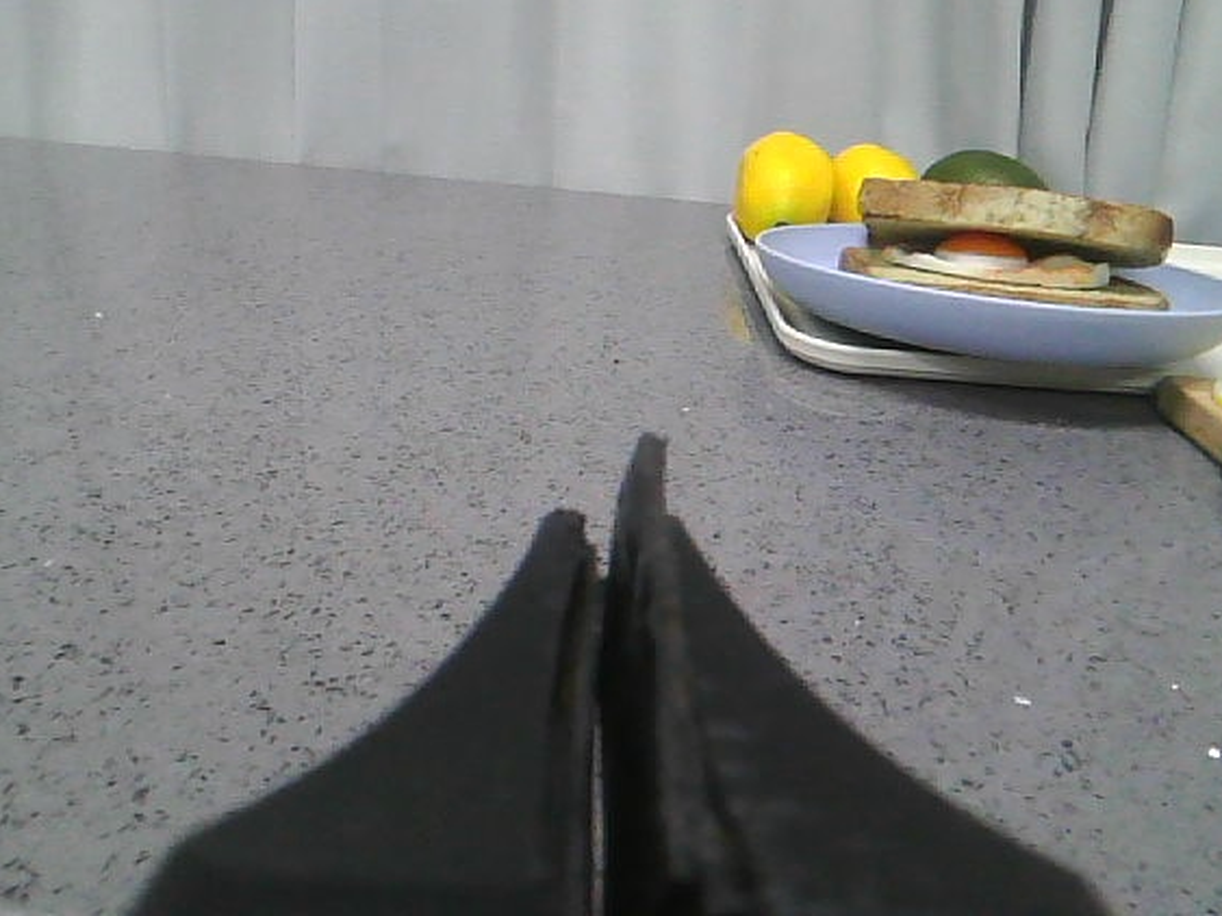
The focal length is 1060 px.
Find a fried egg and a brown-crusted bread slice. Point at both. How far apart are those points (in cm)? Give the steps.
Fried egg: pixel (984, 246), depth ≈ 50.0 cm
Brown-crusted bread slice: pixel (1014, 215), depth ≈ 48.3 cm
Difference across the image ≈ 1.4 cm
Depth difference = 50.0 - 48.3 = 1.7 cm
Distance = sqrt(difference across the image^2 + depth difference^2) = sqrt(1.4^2 + 1.7^2) = 2.2 cm
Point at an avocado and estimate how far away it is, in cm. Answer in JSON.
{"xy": [979, 168], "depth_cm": 66.0}
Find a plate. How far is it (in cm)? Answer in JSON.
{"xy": [971, 307], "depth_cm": 41.7}
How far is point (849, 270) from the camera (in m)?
0.55
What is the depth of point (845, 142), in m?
0.78
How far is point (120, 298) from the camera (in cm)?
48.5
